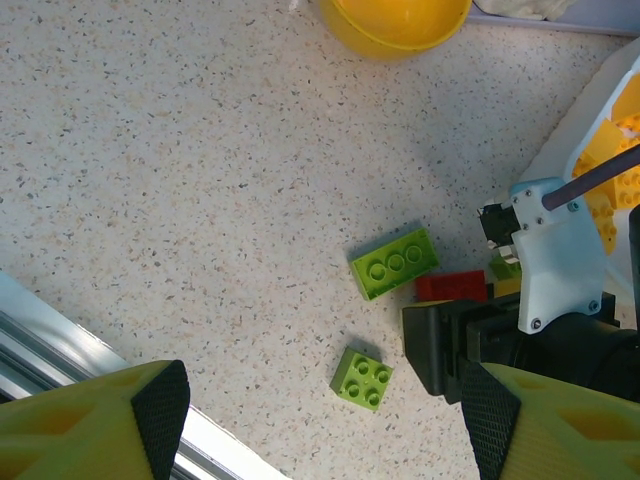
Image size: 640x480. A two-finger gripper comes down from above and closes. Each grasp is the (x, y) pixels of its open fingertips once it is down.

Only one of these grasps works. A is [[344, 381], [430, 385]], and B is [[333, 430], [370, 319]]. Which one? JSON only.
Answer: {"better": "B", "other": "finger_hits_object"}

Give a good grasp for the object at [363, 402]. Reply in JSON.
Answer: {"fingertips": [[324, 363], [390, 389]]}

